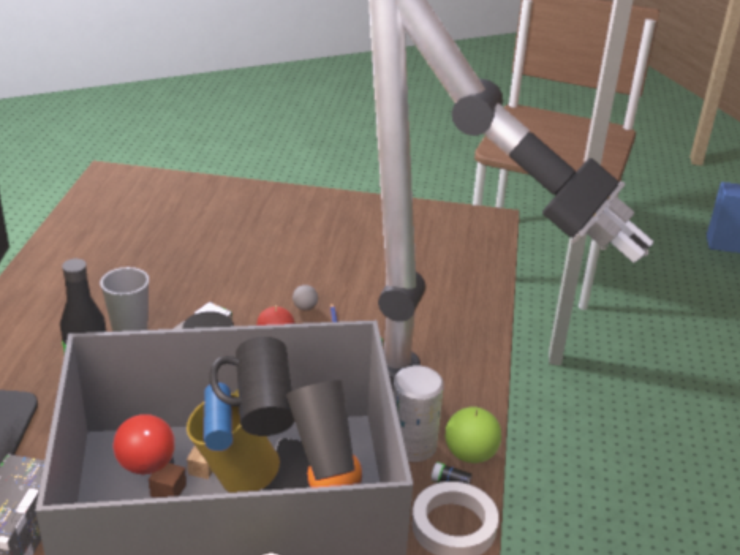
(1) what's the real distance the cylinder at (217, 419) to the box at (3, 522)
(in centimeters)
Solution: About 26.7 centimeters.
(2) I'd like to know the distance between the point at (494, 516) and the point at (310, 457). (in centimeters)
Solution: About 26.1 centimeters.
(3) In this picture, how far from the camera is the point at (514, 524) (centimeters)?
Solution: About 243.1 centimeters.
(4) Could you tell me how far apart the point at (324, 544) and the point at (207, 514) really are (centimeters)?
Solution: About 14.3 centimeters.
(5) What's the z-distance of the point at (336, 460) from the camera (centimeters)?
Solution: About 116.3 centimeters.
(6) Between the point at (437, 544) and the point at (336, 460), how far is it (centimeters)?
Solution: About 18.2 centimeters.
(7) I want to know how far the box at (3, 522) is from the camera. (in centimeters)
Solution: About 116.7 centimeters.
